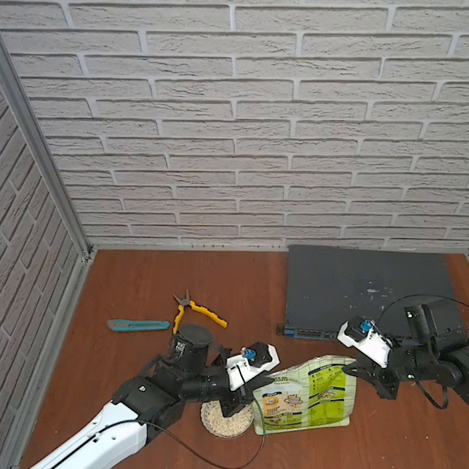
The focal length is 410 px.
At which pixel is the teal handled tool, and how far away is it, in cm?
(116, 325), 104.7 cm
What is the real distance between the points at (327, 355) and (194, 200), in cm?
61.1
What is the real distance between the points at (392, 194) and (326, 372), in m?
0.590
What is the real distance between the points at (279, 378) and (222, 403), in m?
0.119
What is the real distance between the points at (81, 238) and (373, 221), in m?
0.852
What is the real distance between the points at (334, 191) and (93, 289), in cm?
71.9
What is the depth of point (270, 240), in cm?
124.3
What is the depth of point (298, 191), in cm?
111.7
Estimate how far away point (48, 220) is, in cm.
107.6
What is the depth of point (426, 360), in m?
0.645
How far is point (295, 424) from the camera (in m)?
0.839
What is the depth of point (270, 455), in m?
0.857
